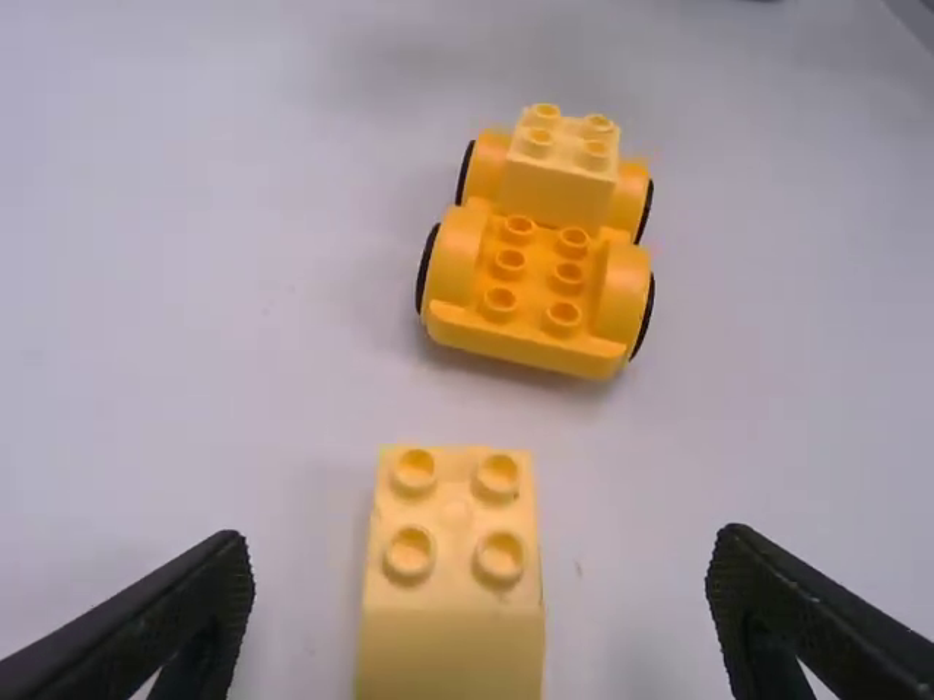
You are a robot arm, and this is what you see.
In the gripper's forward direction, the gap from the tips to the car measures 7.3 cm.
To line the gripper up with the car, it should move 1.4 cm right and 1.9 cm up.
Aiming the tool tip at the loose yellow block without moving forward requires 0.6 cm left and 0.9 cm down.
